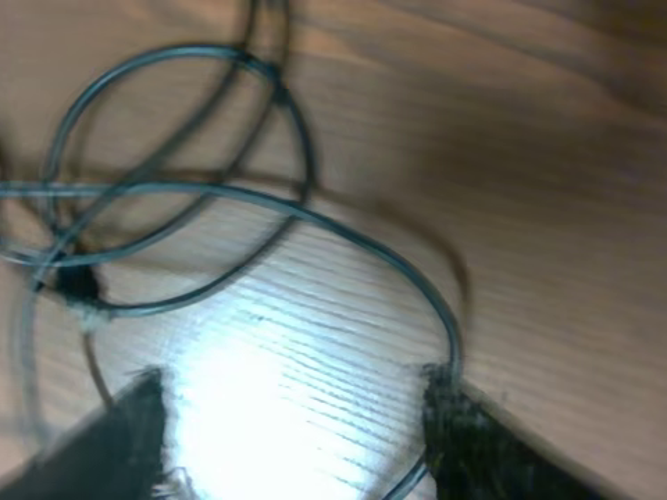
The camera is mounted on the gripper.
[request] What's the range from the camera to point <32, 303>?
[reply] Its depth is about 19.2 centimeters.
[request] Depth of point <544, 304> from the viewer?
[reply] It's 16.6 centimeters away.
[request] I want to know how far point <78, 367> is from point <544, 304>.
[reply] I'd say 19.2 centimeters.
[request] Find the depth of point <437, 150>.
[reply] 16.7 centimeters from the camera.
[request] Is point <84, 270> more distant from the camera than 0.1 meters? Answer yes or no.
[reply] Yes
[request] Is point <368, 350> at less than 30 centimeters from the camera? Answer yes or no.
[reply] Yes
